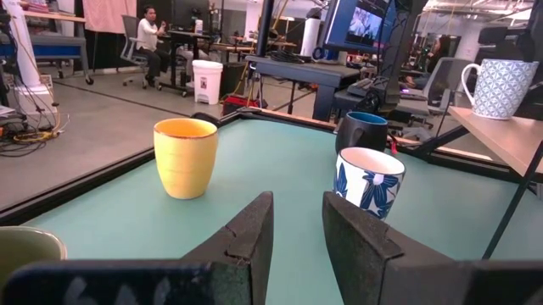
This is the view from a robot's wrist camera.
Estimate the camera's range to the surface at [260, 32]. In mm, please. 1243
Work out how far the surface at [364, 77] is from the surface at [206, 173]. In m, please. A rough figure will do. 1.17
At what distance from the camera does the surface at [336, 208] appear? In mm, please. 88
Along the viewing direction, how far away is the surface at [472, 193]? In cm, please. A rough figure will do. 55
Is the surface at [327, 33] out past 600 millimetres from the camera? Yes.
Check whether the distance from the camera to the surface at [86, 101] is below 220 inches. Yes.
